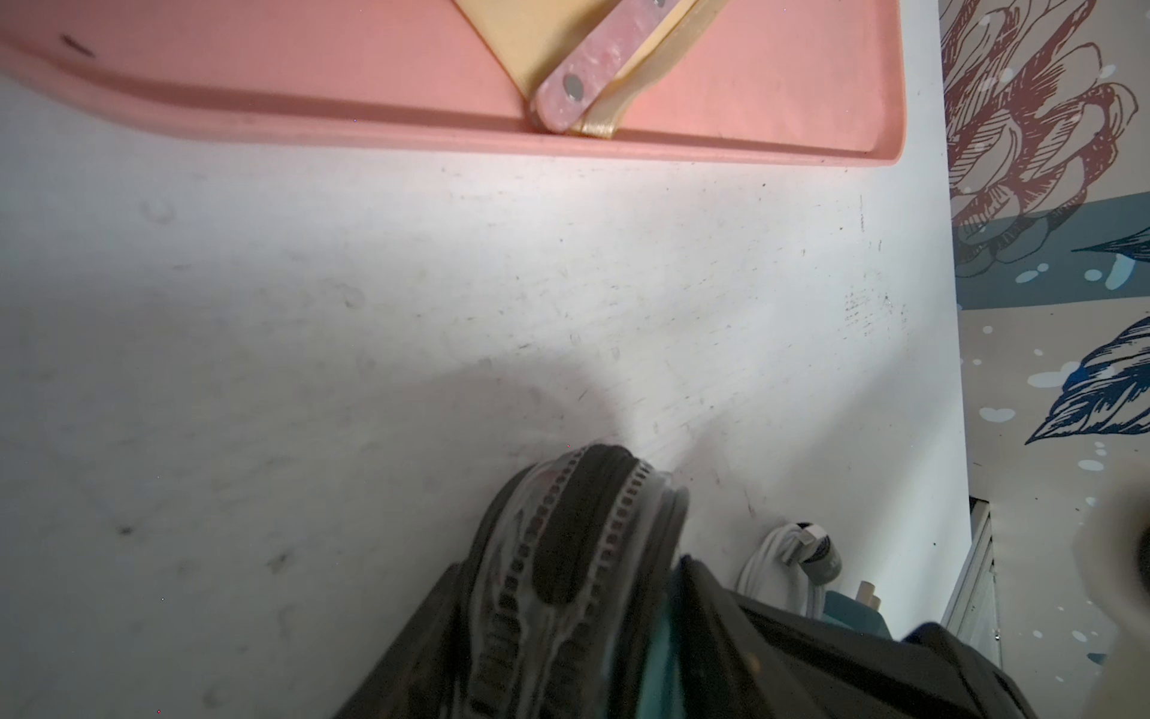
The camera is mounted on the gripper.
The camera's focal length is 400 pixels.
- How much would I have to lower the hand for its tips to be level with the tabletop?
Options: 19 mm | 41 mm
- 19 mm
